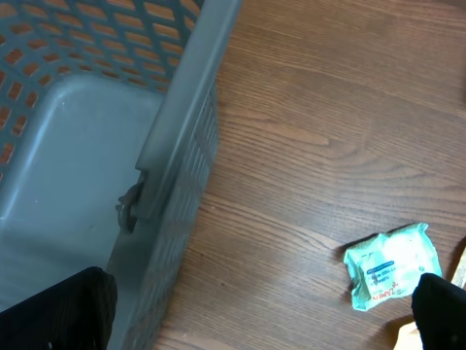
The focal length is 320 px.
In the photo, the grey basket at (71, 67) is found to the left of the gripper.
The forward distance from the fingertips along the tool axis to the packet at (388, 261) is 8 inches.
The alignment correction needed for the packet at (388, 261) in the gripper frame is 6 inches right and 7 inches down.
